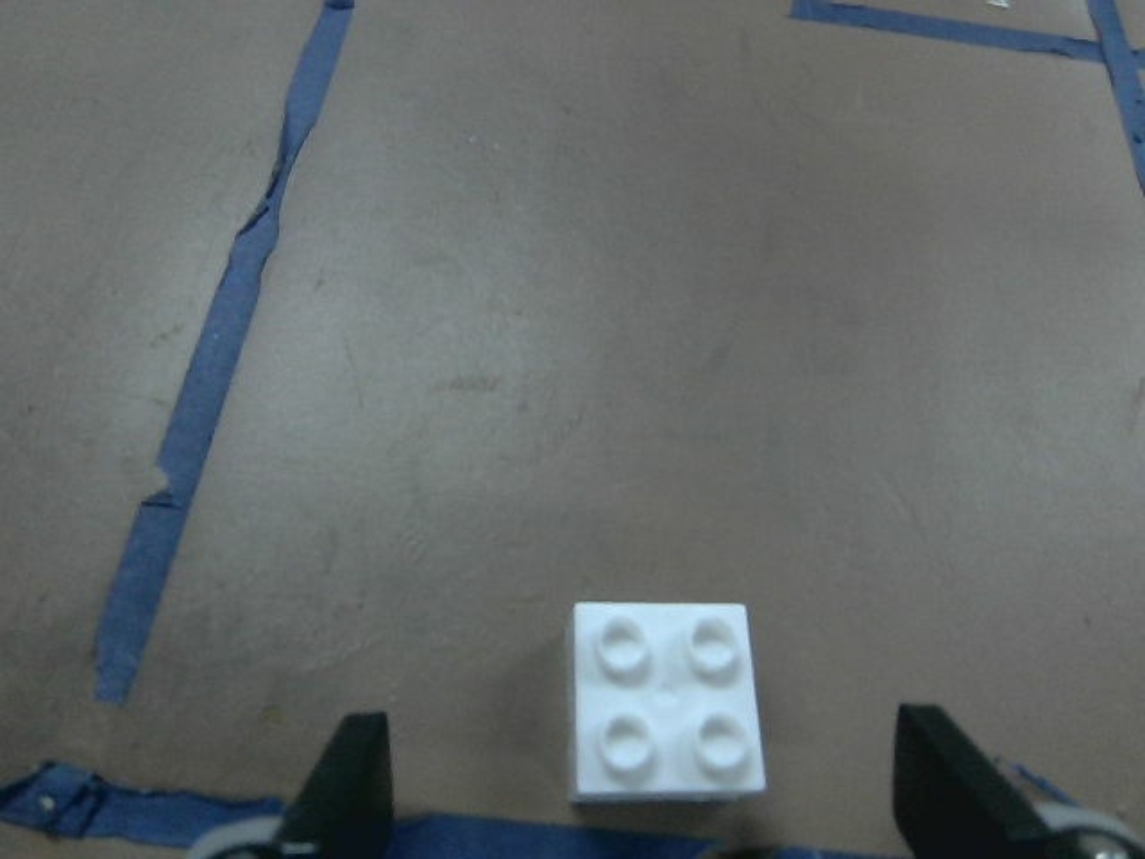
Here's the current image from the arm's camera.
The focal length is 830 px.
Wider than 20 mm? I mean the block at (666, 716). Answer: yes
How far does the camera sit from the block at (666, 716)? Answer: 14.1 cm from the camera.
